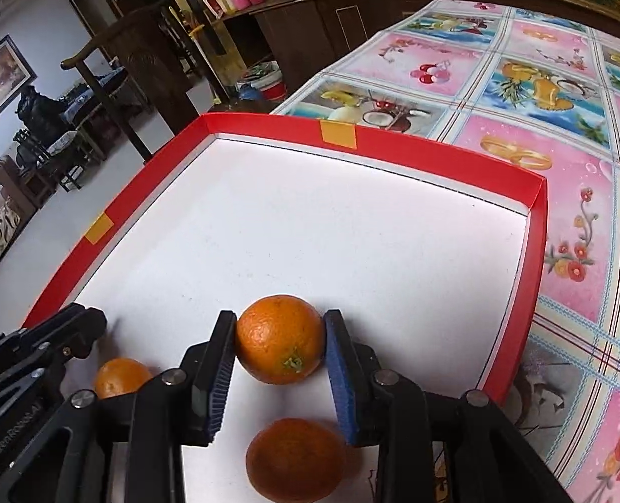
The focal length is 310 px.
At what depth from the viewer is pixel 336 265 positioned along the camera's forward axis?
15.0 centimetres

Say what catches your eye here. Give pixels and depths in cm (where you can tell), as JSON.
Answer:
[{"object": "orange", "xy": [281, 339], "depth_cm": 10.3}, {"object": "flowery pink tablecloth", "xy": [532, 89]}, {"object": "shallow red-rimmed tray", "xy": [431, 149], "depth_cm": 14.8}]

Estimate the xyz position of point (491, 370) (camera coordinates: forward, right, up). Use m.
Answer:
(0.099, 0.072, -0.046)

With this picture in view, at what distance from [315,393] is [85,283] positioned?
7.79 inches

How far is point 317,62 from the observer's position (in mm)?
1302

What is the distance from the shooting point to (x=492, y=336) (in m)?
0.11

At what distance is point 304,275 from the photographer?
0.15 m

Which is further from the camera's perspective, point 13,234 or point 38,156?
point 13,234

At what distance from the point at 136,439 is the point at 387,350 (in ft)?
0.32

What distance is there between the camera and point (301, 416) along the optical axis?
0.11 metres

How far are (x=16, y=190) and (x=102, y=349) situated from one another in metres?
4.29

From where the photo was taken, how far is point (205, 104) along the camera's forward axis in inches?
95.14

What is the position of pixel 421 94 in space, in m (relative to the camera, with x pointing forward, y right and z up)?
(0.231, 0.101, 0.134)

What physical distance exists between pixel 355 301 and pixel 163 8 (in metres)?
1.16

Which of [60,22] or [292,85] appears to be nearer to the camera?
[292,85]

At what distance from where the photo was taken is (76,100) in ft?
7.65

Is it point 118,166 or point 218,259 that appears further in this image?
point 118,166

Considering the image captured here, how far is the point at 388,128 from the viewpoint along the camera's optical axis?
0.707 ft
